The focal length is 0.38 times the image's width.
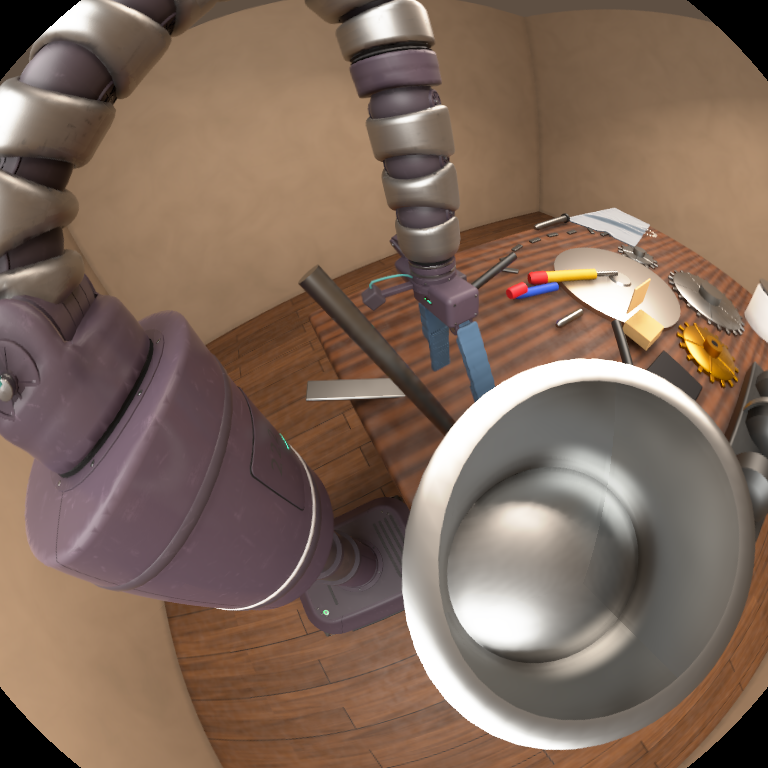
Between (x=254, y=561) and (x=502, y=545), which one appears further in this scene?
(x=502, y=545)

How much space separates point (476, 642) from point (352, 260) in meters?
2.72

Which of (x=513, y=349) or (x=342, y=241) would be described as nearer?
(x=513, y=349)

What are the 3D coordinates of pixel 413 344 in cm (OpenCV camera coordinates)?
(6.6, -8.8, 65.4)

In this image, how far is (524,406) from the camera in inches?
10.45

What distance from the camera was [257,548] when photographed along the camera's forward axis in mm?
236

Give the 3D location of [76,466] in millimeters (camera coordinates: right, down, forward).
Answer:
(-229, 62, 127)

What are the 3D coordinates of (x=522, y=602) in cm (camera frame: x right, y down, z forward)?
(18.4, 29.0, 28.6)

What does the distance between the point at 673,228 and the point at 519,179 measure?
5.866ft

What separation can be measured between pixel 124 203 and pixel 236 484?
2.50 m

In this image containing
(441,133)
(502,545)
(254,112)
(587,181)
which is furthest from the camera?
(587,181)

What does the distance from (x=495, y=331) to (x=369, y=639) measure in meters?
1.16

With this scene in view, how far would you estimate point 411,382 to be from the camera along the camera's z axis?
334 millimetres

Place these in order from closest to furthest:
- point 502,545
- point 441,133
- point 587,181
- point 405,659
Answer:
point 441,133 → point 502,545 → point 405,659 → point 587,181

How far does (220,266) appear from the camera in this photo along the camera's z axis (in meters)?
2.01

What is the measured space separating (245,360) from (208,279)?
788 millimetres

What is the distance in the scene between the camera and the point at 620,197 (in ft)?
6.00

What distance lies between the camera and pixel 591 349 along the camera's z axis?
540 mm

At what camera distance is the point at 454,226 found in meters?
0.31

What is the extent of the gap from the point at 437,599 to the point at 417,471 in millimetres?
298

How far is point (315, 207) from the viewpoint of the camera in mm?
2049

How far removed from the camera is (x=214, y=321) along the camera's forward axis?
2282 mm

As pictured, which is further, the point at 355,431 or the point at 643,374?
the point at 355,431
